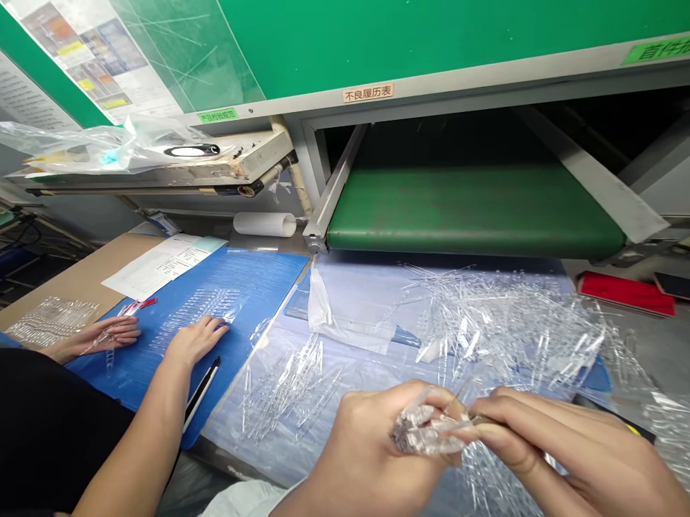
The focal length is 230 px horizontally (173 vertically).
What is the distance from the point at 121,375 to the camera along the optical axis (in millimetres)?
383

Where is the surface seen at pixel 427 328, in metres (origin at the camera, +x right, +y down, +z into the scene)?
(0.138, 0.160, 0.408)

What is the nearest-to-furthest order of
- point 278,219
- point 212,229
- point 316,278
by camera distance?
1. point 316,278
2. point 278,219
3. point 212,229

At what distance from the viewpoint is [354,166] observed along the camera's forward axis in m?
0.627

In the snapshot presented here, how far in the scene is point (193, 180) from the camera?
359mm

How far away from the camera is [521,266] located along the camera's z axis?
0.507 m

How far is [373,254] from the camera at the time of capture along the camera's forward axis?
1.844ft

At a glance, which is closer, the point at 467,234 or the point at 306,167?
the point at 467,234

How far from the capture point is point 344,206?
0.487 m

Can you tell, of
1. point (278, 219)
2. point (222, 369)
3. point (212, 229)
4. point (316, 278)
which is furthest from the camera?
point (212, 229)

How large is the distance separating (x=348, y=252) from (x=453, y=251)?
0.757ft

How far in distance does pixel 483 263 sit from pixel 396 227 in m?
0.235

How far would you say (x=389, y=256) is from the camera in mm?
558

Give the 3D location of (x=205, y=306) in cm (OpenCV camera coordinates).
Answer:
(-32.6, 15.0, 48.8)

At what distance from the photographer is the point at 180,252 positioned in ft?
2.102

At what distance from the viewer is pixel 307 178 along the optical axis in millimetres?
539

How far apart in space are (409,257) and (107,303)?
1.135 metres

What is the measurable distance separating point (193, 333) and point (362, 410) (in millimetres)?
370

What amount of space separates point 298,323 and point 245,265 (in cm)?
26.4

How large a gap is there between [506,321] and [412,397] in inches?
13.16

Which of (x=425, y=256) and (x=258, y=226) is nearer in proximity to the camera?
(x=425, y=256)

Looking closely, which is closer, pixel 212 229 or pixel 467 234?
pixel 467 234

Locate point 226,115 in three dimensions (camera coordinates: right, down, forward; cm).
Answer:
(-21.2, -33.9, 38.3)
